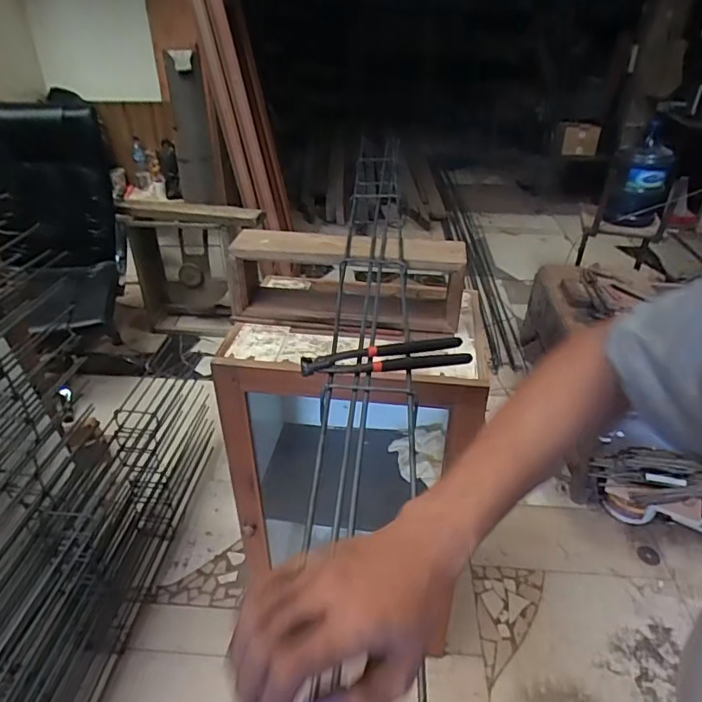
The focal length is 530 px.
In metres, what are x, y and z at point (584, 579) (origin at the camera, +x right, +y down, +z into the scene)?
(0.723, 0.707, 1.635)

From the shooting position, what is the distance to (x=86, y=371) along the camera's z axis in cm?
243.8

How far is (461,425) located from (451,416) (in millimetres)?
27

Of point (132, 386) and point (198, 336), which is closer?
point (132, 386)

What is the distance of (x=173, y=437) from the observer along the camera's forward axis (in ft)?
6.28

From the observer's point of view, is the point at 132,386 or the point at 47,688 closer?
the point at 47,688

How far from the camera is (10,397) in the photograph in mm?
1134

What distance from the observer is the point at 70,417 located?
7.267ft

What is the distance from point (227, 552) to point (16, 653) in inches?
23.52

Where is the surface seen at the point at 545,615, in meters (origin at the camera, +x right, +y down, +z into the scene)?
(0.558, 0.760, 1.521)

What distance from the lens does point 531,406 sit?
0.38m

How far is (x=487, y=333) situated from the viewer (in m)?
2.75

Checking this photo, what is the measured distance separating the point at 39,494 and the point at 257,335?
73.6 centimetres

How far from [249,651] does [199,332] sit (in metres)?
2.71

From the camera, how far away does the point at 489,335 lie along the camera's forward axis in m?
2.77

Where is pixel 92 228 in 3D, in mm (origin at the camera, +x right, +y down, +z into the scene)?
(-1202, -568, 2455)

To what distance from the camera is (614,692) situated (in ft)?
4.39

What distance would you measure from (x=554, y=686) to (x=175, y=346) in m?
2.22

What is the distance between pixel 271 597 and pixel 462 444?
71.9cm

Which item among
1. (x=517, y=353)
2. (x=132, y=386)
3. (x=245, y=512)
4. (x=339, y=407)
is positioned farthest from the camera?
(x=517, y=353)

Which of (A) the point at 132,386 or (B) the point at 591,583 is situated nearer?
(B) the point at 591,583

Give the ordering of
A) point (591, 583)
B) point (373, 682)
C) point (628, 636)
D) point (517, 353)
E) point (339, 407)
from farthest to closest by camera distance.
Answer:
point (517, 353)
point (591, 583)
point (628, 636)
point (339, 407)
point (373, 682)

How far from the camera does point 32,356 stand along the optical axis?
1484 millimetres
